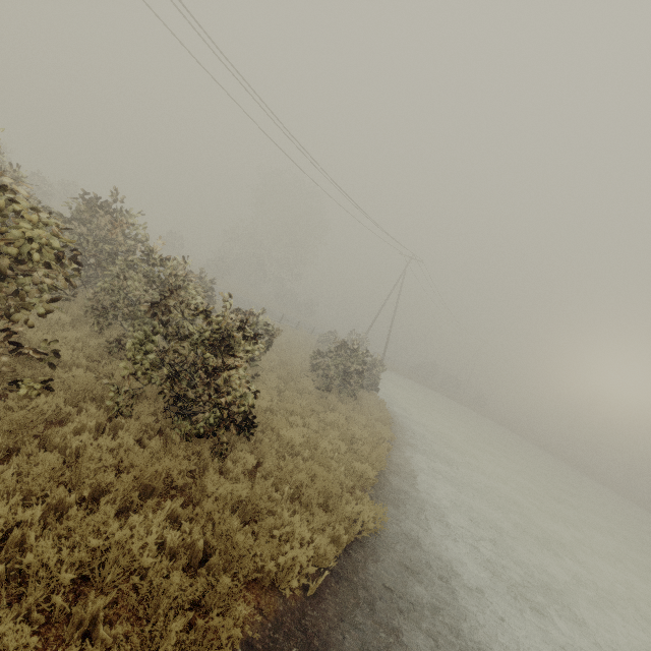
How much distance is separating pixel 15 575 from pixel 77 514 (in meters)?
0.66

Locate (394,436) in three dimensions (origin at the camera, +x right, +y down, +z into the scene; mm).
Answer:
(2956, 4796, 14016)

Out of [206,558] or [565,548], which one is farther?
[565,548]

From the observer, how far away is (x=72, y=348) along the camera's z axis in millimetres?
7590

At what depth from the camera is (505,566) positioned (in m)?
8.92

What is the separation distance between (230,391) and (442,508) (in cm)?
811

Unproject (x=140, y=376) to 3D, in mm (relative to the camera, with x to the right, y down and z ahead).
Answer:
(-3319, 923, 5852)

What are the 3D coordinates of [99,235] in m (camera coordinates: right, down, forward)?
(-7.12, -2.83, 10.24)

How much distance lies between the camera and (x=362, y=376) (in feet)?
48.5

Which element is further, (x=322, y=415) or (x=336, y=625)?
(x=322, y=415)

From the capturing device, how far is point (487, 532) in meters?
10.4

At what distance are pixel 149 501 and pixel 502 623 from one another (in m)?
7.33

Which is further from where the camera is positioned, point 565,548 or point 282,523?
point 565,548

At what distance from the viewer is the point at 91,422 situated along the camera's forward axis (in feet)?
18.4

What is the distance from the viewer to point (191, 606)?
3.88 meters

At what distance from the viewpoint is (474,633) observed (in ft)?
19.4

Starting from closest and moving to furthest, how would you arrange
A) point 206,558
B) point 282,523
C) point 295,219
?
point 206,558
point 282,523
point 295,219

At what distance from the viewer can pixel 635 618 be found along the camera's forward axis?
33.3 feet

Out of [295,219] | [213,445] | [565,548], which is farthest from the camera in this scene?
[295,219]
